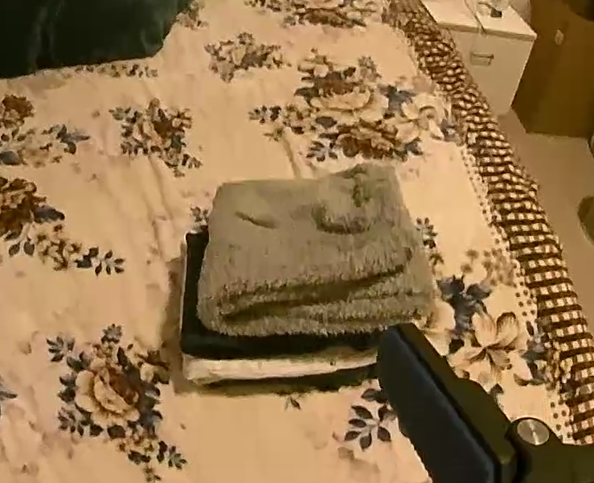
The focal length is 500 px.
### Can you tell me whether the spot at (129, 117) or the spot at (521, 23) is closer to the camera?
It's the spot at (129, 117).

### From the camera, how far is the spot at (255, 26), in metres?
I'd say 1.282 m.

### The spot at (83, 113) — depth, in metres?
I'd say 0.962 m.

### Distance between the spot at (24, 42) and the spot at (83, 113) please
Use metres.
It's about 0.325 m.

